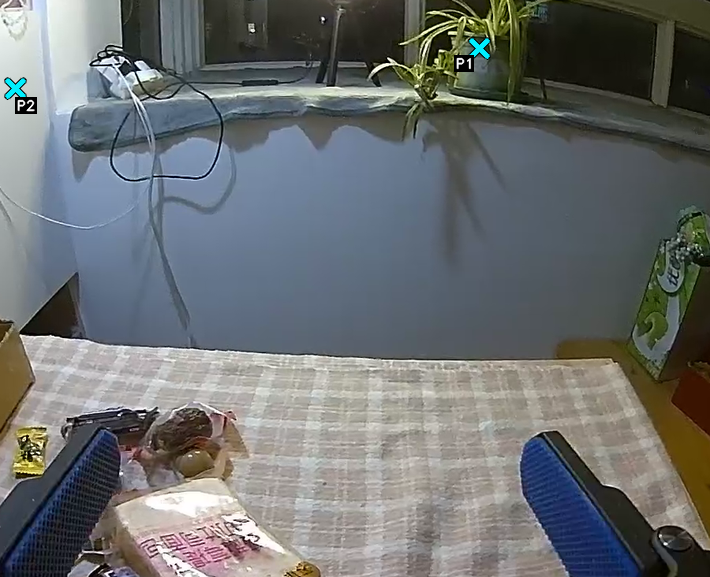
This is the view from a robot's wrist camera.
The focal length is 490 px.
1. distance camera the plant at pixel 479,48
around 67.4 cm
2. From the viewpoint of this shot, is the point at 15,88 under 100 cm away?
yes
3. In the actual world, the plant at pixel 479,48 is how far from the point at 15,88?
around 74.4 cm
